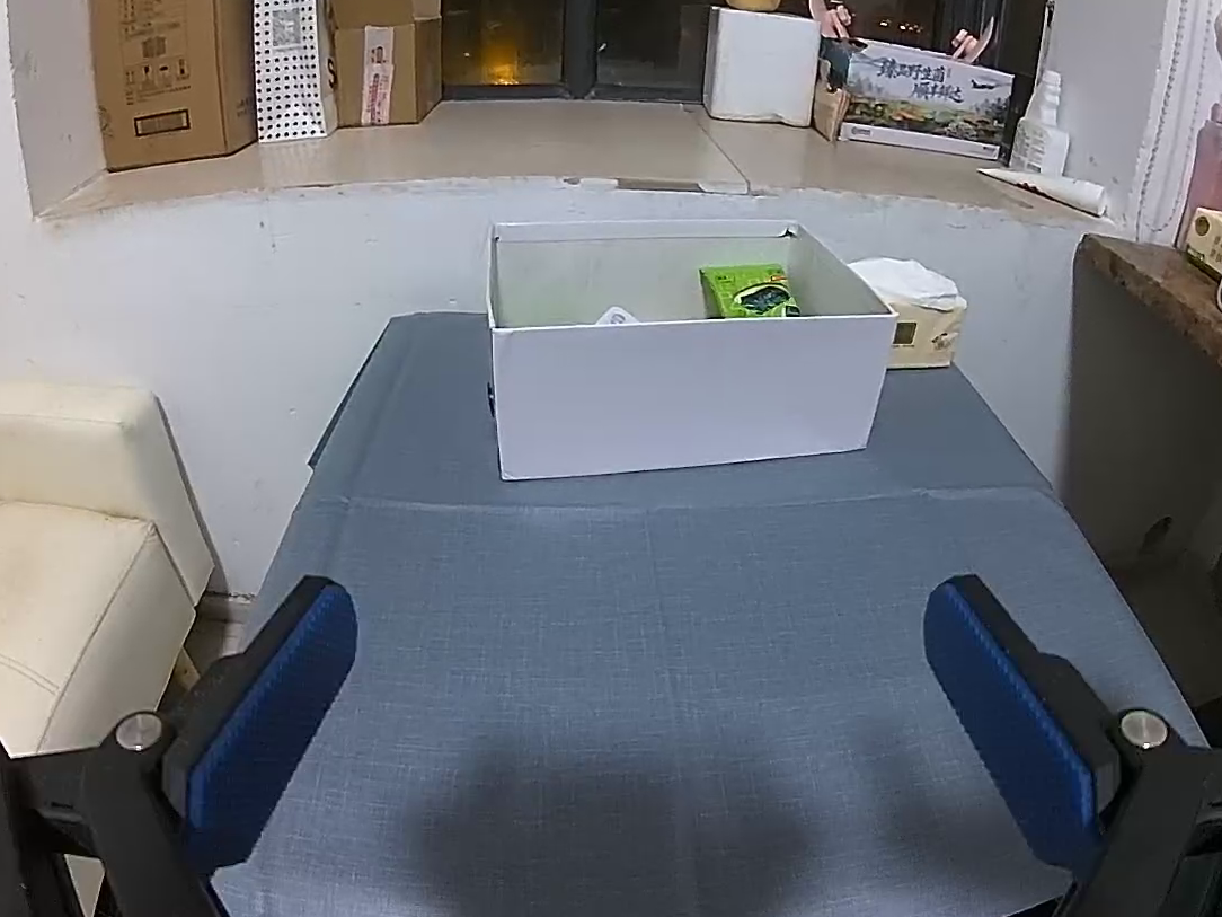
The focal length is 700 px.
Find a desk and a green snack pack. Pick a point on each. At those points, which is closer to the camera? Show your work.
Desk: pixel (657, 615), depth ≈ 38.7 cm
Green snack pack: pixel (746, 289), depth ≈ 62.9 cm
Compare the depths: 38.7 < 62.9
Closer: desk
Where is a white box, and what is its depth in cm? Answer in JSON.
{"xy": [685, 395], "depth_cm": 47.1}
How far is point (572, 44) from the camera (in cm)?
111.0
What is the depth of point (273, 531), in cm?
90.2
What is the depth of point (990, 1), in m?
1.05
